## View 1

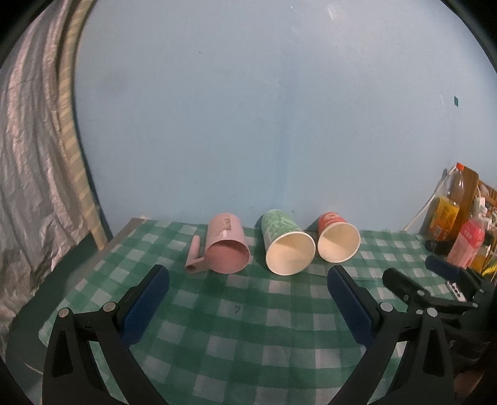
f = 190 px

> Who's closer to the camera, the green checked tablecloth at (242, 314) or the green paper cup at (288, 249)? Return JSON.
{"result": "green checked tablecloth"}
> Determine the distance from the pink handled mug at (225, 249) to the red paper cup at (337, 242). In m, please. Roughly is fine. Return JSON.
{"result_m": 0.25}
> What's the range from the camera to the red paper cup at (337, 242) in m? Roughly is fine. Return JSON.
{"result_m": 0.39}
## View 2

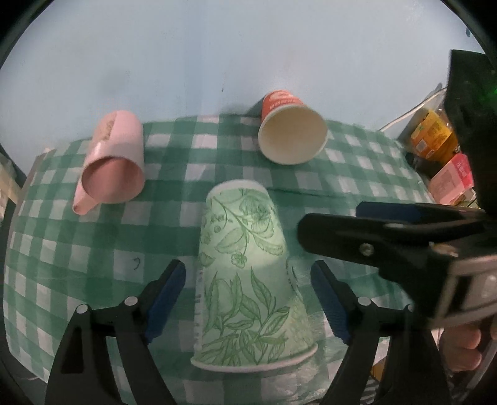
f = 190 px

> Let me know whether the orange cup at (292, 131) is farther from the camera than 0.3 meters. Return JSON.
{"result": false}
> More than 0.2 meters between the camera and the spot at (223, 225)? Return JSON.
{"result": false}
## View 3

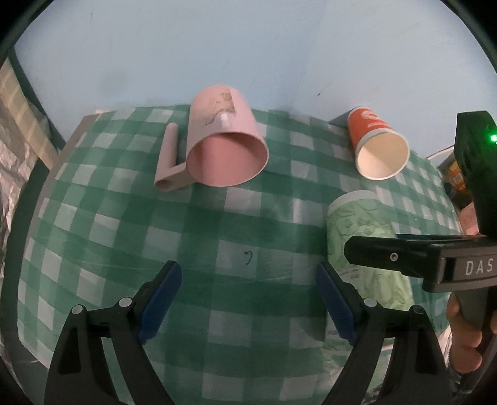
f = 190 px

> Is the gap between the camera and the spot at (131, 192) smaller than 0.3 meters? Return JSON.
{"result": true}
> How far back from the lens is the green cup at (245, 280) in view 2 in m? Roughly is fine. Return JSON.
{"result_m": 0.10}
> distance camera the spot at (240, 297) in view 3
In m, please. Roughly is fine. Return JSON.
{"result_m": 0.15}
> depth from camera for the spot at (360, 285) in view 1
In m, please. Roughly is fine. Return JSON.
{"result_m": 0.29}
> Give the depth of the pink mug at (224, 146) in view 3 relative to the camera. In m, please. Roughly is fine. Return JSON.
{"result_m": 0.20}
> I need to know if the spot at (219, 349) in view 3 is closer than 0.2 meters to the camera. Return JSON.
{"result": true}
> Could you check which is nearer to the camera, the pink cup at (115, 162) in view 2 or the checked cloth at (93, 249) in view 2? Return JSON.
{"result": "checked cloth"}
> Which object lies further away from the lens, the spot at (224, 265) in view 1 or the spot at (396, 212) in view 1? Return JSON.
{"result": "spot at (396, 212) in view 1"}
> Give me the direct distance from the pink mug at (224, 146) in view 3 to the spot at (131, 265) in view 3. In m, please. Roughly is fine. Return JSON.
{"result_m": 0.15}
